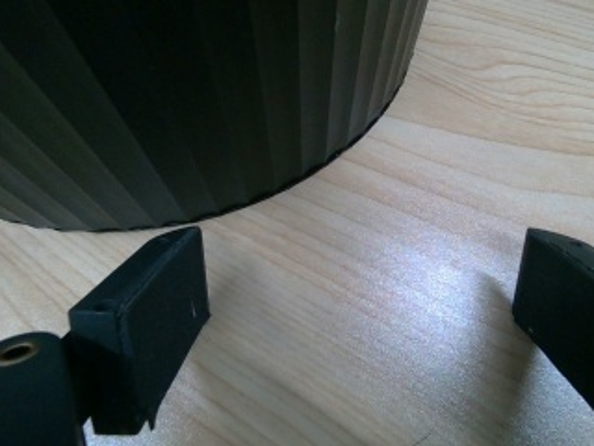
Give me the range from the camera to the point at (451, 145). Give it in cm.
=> 12.2cm
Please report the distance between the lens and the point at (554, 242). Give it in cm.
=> 7.5cm
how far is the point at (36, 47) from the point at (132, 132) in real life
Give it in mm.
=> 20mm
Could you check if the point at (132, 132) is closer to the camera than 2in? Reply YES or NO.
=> NO
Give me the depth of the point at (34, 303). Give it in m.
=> 0.106m
